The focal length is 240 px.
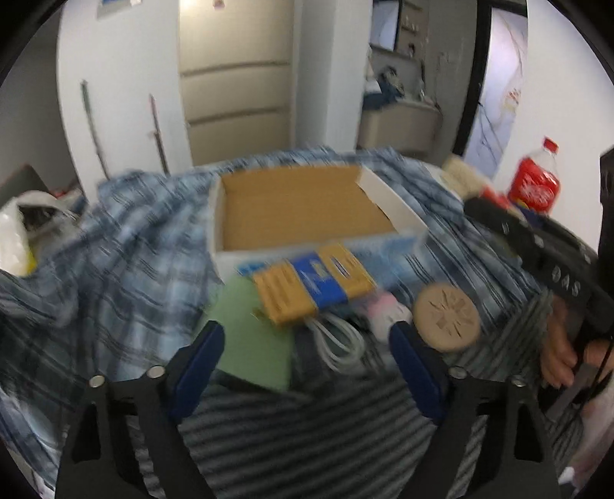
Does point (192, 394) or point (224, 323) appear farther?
point (224, 323)

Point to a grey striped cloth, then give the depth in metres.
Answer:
(299, 433), 0.121 metres

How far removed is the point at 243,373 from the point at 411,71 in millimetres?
2427

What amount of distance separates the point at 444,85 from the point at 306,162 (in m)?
2.001

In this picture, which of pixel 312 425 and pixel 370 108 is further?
pixel 370 108

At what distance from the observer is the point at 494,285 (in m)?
0.248

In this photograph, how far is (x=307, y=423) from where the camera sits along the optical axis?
0.126 metres

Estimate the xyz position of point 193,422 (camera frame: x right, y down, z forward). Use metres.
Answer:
(-0.074, 0.107, 0.113)

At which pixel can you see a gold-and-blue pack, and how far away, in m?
(315, 287), 0.185 m

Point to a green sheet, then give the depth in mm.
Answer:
(250, 337), 164 mm

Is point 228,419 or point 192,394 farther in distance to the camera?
point 228,419

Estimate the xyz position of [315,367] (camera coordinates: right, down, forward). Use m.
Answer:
(0.007, 0.088, 0.178)

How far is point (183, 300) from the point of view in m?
0.211

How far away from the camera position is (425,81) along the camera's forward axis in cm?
149.3

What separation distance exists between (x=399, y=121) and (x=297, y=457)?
1759 mm

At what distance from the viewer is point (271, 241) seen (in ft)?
0.912

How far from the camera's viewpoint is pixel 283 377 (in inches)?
5.98

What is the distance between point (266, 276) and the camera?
193mm

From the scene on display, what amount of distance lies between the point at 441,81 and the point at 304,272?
227.5cm

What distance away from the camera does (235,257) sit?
20.3cm
